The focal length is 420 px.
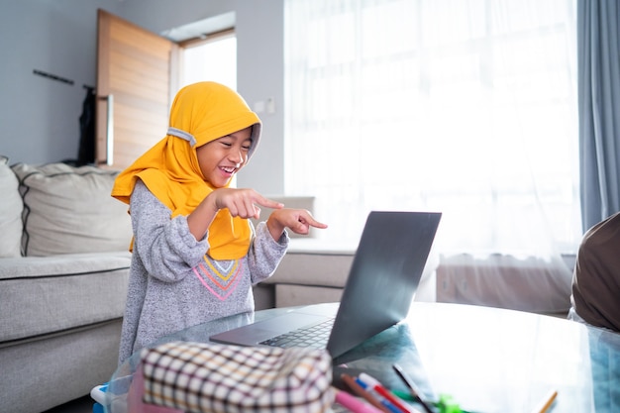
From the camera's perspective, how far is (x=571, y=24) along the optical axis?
2.47m

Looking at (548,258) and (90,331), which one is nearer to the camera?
(90,331)

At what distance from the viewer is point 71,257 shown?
1.60 m

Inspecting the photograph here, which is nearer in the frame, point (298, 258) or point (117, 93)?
point (298, 258)

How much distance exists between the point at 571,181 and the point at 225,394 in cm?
273

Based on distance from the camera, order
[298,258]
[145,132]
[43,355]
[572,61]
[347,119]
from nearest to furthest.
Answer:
[43,355], [298,258], [572,61], [347,119], [145,132]

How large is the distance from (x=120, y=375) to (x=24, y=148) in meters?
3.58

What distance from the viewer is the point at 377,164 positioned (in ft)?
9.81

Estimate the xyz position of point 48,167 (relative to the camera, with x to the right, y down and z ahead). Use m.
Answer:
(-1.24, -0.18, 1.98)

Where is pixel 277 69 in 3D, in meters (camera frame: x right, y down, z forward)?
(-0.27, -1.13, 3.47)

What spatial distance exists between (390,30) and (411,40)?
0.59ft

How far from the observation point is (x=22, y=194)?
182 cm

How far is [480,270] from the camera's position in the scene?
2.64 metres

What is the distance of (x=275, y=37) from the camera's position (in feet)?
11.4

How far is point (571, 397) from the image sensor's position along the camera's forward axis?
42 centimetres

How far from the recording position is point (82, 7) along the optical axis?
3.83 m

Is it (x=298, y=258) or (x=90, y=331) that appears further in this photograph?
(x=298, y=258)

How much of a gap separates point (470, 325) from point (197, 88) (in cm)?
73

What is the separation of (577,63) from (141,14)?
3.89 meters

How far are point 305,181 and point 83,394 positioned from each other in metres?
2.22

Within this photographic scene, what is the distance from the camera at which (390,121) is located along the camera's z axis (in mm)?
2963

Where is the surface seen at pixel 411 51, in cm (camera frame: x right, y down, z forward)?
(70, -107, 290)

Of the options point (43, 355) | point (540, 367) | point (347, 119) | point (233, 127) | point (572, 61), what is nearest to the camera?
point (540, 367)
